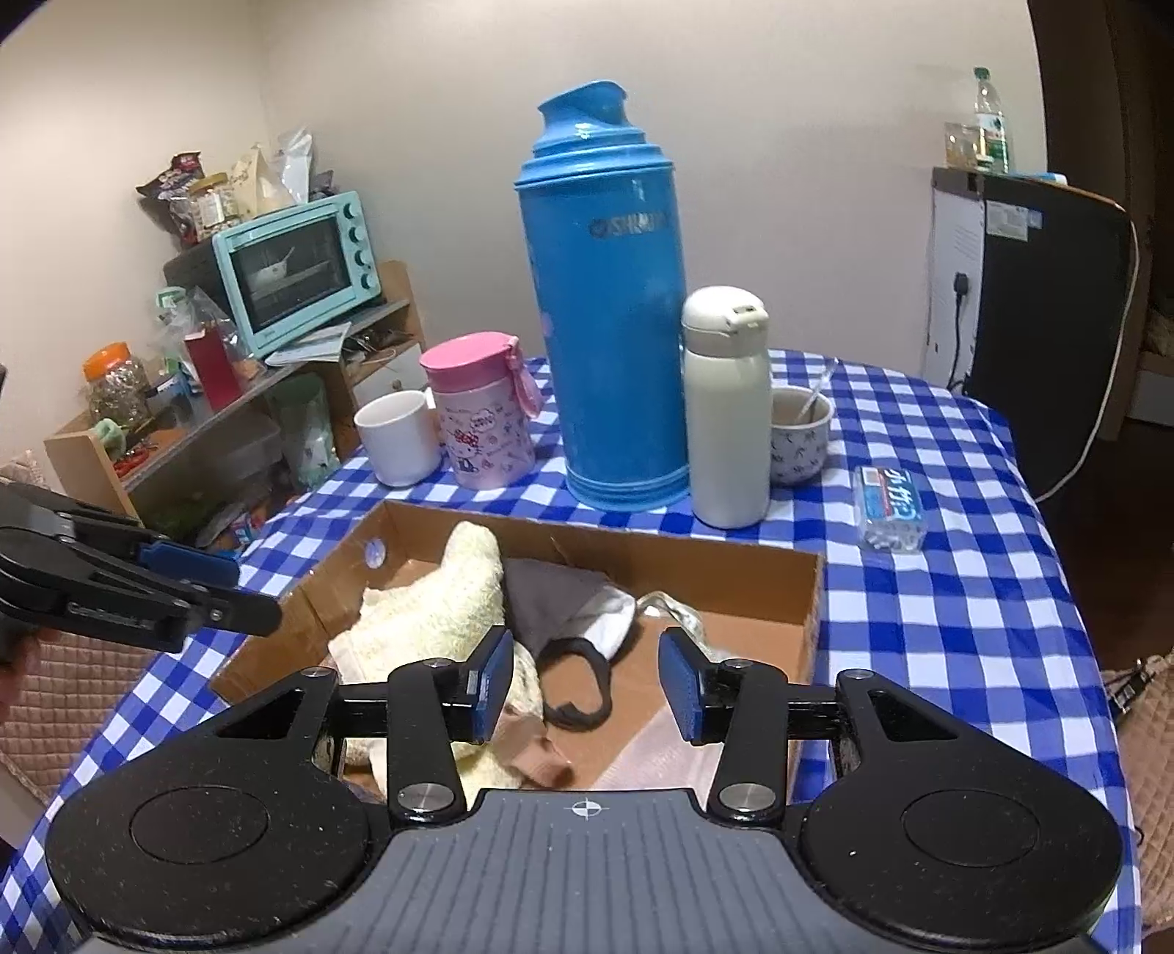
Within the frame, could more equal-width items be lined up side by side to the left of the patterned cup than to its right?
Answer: yes
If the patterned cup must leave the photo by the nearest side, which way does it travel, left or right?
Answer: right
